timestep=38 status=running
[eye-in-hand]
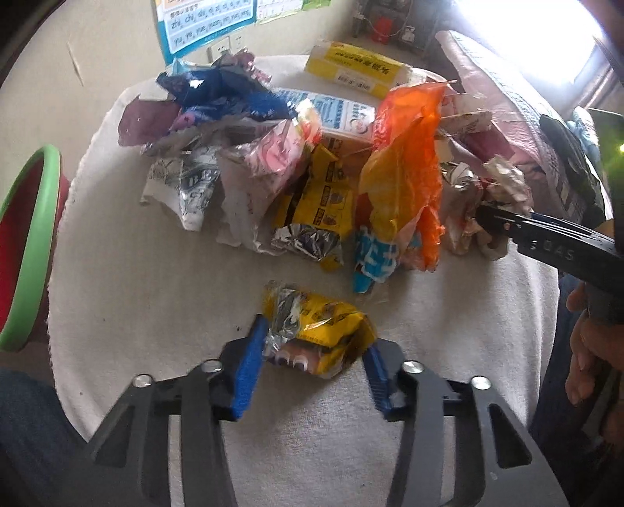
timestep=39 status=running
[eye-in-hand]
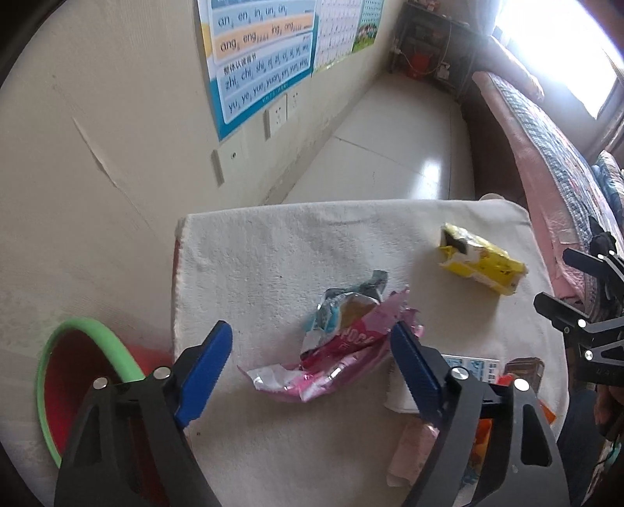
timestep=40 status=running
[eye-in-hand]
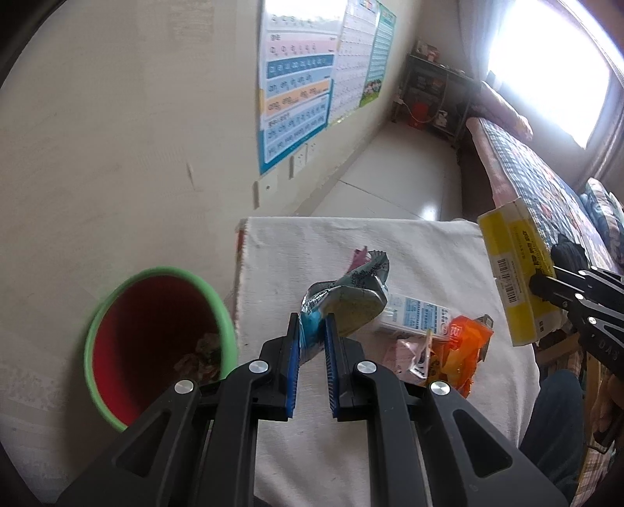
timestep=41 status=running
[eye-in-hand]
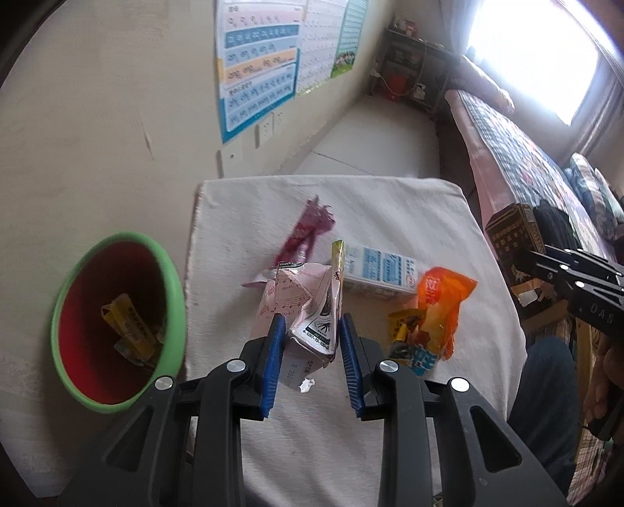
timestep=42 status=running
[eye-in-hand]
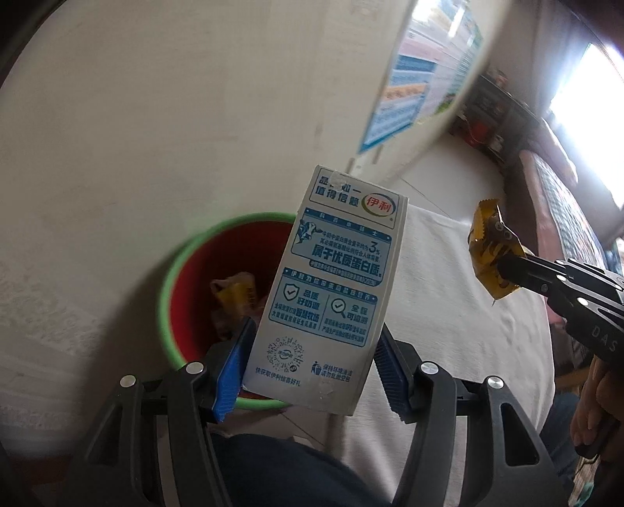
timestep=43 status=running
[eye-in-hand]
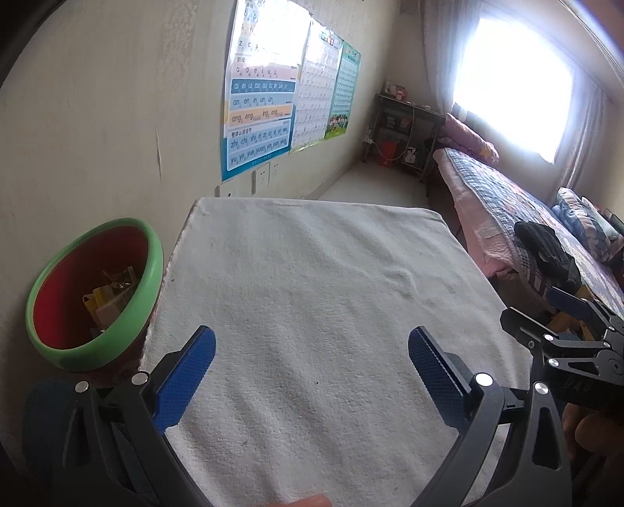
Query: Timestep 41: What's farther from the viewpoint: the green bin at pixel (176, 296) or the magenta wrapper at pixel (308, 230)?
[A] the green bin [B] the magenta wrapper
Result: B
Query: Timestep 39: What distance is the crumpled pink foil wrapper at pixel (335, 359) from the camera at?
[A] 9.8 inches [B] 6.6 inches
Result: B
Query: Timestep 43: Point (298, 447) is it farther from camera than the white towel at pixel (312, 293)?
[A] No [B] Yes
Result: A
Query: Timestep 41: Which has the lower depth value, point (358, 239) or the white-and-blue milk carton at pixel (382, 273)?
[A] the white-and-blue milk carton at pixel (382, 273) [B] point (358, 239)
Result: A
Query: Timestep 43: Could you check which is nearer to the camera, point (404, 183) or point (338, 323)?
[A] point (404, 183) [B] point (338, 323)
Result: B
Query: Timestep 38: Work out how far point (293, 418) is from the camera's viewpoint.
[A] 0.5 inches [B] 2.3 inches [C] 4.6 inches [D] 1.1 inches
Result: C
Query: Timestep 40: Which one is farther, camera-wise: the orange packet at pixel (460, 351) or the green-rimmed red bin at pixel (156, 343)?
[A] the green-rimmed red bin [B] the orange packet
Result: A
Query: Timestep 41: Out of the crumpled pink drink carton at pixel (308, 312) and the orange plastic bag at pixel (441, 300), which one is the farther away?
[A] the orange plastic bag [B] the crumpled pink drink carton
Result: A
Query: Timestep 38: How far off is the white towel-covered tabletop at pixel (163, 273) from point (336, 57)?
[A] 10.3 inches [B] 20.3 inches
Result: A
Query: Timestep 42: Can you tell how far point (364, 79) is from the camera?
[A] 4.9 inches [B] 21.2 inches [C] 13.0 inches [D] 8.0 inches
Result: C
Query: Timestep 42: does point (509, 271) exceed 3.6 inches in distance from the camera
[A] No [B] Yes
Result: B
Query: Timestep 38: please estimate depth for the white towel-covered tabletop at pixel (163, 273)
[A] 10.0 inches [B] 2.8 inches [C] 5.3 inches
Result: C
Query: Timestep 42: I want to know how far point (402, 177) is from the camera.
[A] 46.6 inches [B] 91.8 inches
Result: A
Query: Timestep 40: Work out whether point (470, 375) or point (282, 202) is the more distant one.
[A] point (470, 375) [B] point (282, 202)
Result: B
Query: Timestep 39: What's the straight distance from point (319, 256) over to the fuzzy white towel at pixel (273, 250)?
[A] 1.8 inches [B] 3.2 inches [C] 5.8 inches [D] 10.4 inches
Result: A
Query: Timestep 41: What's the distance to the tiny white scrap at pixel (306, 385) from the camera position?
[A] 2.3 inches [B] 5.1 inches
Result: B
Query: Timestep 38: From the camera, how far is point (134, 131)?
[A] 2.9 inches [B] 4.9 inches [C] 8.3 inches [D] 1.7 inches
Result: B
